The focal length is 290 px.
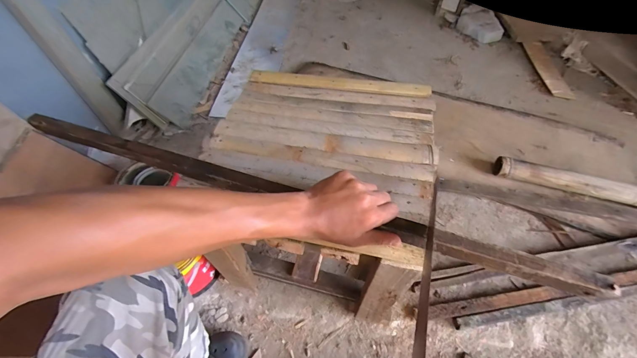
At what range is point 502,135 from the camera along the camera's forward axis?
101.8 cm

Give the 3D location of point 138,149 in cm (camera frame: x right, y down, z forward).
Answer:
(-27.7, -4.6, 43.8)

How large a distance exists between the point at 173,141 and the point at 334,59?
0.837 m

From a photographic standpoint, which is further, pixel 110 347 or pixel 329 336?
pixel 329 336

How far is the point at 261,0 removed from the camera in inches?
70.75

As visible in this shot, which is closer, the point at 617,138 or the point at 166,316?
the point at 166,316

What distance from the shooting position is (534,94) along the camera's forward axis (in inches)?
46.25

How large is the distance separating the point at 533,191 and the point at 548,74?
0.712m

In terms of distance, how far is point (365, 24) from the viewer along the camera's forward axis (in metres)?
1.551

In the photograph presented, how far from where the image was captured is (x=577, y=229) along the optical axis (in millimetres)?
798

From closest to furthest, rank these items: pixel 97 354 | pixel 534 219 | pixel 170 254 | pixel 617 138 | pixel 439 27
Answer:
pixel 170 254
pixel 97 354
pixel 534 219
pixel 617 138
pixel 439 27

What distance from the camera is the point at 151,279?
0.329 metres

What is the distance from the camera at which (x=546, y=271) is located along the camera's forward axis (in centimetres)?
32.3

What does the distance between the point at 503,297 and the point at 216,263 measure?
67.1cm

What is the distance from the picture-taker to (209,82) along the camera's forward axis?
4.066ft

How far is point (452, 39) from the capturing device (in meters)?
1.456

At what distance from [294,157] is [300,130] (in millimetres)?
68

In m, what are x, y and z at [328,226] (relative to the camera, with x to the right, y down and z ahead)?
(0.012, 0.056, 0.336)

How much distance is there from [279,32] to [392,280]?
1488 mm

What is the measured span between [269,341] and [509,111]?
1154 mm

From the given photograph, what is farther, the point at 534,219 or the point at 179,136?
the point at 179,136

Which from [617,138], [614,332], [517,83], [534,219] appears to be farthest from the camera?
[517,83]

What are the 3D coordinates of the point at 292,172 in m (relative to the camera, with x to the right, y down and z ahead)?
(-0.042, -0.011, 0.457)
